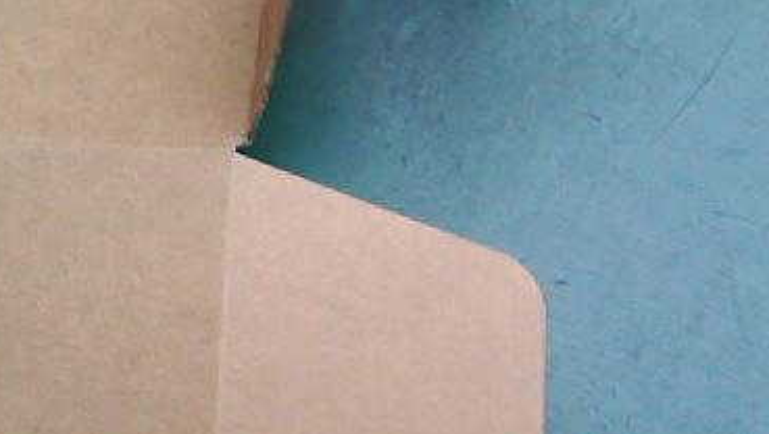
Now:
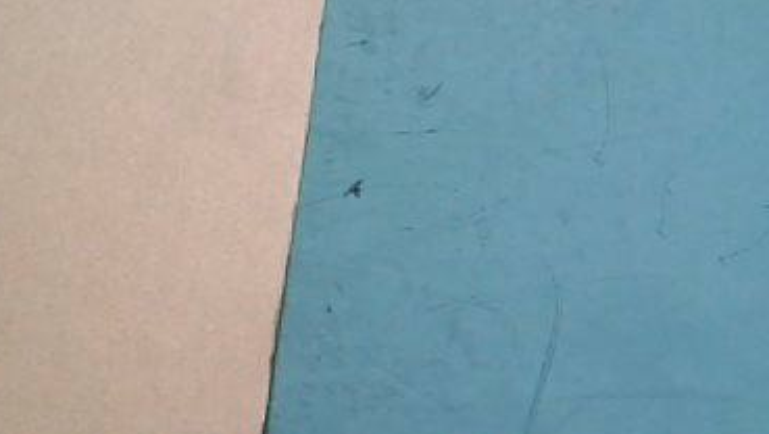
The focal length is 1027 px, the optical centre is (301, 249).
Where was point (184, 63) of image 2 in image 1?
out of view
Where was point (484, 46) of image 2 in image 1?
out of view
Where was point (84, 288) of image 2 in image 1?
out of view
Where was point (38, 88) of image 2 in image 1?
[387, 424]
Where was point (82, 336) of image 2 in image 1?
out of view
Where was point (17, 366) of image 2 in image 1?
out of view
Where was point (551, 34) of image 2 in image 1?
out of view
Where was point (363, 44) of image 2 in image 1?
out of view
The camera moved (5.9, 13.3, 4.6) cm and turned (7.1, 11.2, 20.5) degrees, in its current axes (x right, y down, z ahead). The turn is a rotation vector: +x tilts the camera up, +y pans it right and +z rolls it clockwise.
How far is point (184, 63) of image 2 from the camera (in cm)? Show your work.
In image 1: out of view, so can't triangulate
Estimated depth ≈ 26.9 cm
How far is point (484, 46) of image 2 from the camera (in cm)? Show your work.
In image 1: out of view, so can't triangulate
Estimated depth ≈ 27.0 cm
